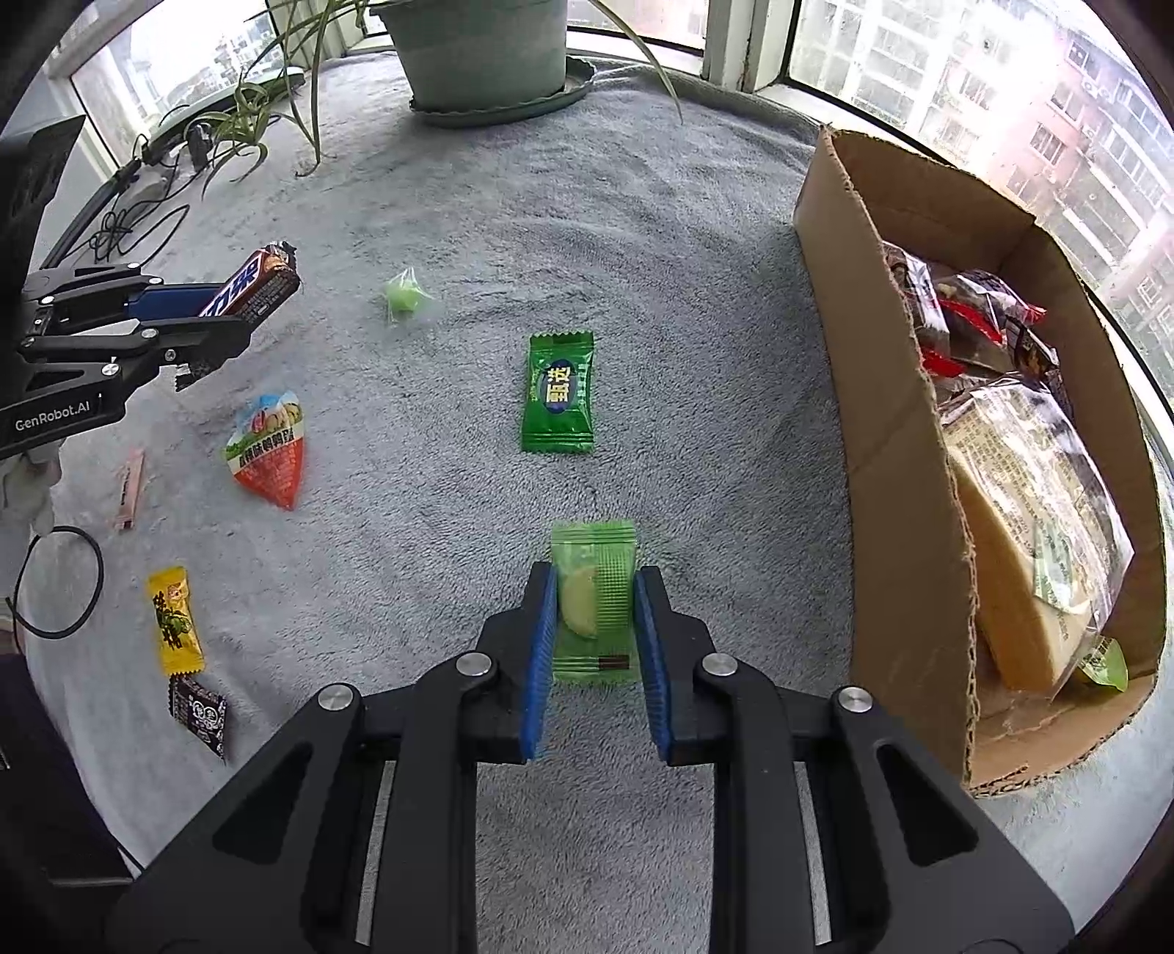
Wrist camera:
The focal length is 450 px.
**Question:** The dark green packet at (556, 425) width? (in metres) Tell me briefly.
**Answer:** About 0.022 metres.

